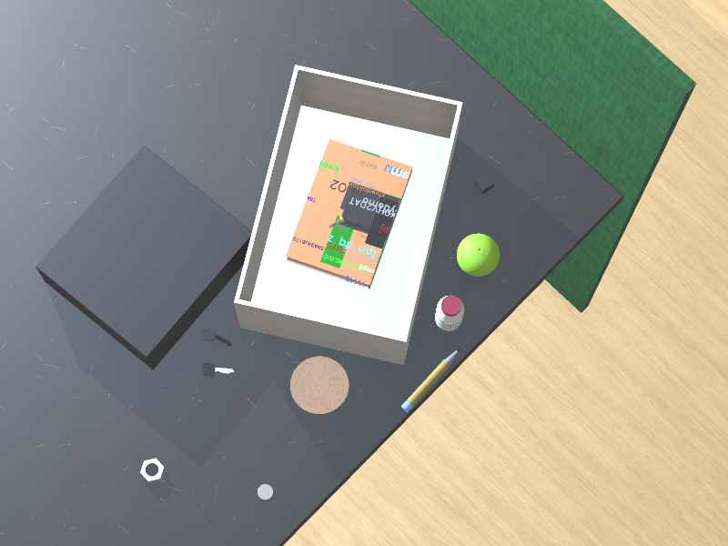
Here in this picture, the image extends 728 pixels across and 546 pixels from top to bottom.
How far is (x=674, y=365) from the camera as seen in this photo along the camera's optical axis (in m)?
4.028

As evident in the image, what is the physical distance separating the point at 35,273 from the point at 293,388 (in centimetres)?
44.3

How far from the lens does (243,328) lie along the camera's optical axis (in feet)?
10.294

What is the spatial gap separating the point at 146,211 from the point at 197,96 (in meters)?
0.247

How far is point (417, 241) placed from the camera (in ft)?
10.404

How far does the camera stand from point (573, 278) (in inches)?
153.68

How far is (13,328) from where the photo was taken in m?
3.138

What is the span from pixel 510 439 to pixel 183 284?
113.4 centimetres

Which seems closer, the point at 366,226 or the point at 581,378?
the point at 366,226

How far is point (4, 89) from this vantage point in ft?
10.607

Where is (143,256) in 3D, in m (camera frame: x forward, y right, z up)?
(3.067, -0.334, 0.026)

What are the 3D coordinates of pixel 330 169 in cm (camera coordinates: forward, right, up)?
(317.1, -5.2, 16.2)

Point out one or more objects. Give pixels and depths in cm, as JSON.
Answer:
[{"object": "coaster", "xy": [319, 385], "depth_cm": 311.4}, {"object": "key", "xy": [213, 369], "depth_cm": 311.9}]

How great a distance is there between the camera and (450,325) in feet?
10.167

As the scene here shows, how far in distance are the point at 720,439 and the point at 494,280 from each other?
1021 millimetres

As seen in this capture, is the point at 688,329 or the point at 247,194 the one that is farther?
the point at 688,329

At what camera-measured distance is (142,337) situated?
3.036m
